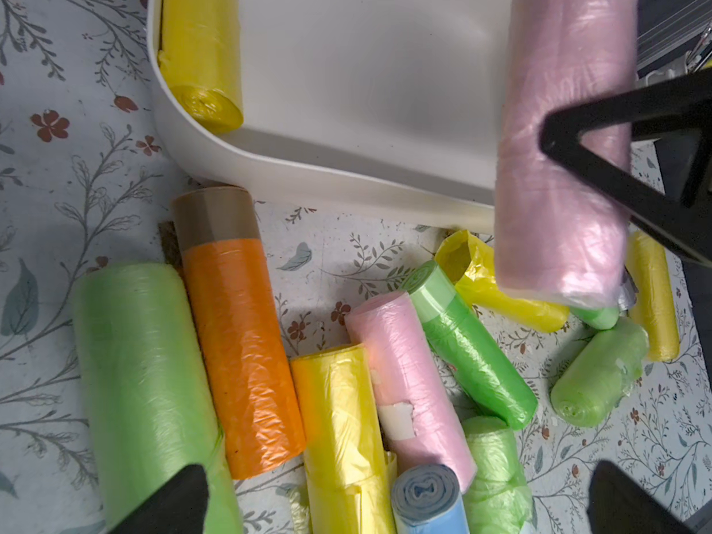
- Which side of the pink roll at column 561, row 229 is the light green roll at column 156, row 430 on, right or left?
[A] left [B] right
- A
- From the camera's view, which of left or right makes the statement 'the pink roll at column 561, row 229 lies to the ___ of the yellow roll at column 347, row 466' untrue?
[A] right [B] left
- B
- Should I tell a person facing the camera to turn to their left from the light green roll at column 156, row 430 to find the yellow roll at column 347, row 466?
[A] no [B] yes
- B
